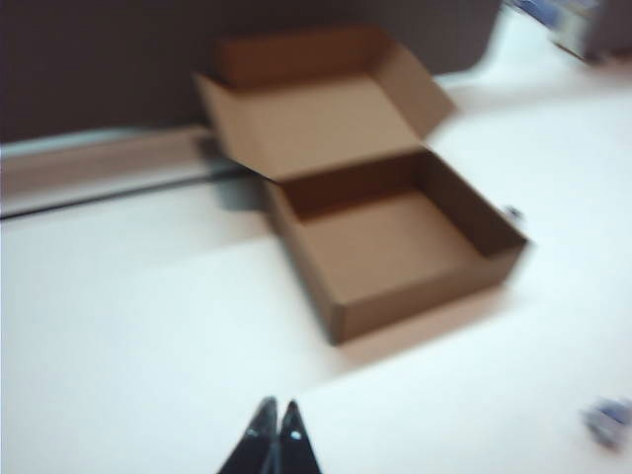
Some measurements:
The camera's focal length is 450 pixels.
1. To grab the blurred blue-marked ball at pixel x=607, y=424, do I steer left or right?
right
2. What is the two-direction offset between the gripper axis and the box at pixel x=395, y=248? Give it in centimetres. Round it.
right by 9 cm / down by 17 cm
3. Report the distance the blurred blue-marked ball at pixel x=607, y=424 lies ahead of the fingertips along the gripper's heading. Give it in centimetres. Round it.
approx. 18 cm
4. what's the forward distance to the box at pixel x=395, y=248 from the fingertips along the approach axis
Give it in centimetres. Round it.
approx. 37 cm
